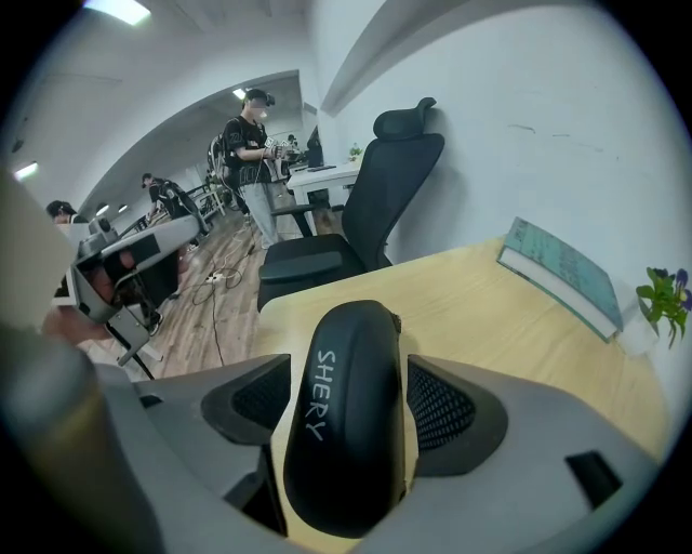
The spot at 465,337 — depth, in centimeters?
14.7
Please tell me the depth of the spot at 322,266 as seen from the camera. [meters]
0.422
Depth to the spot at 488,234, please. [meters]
0.419
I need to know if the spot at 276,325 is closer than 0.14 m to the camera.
No.
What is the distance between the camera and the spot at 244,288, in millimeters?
1427
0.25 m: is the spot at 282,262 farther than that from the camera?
Yes.
